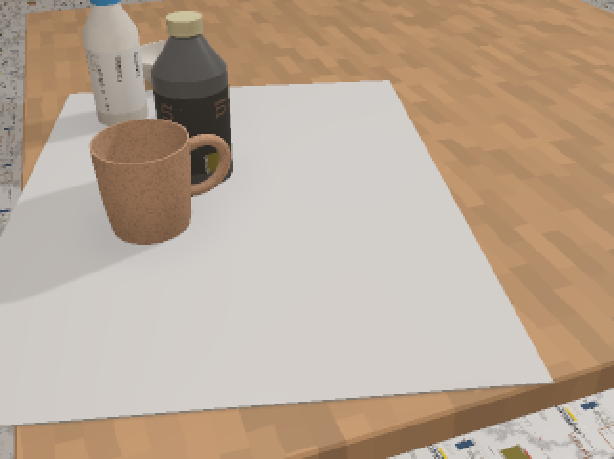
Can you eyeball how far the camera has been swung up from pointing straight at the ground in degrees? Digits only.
55

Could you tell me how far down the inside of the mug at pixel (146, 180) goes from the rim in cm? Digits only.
7.3

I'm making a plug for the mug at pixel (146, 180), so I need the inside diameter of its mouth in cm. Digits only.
7.5

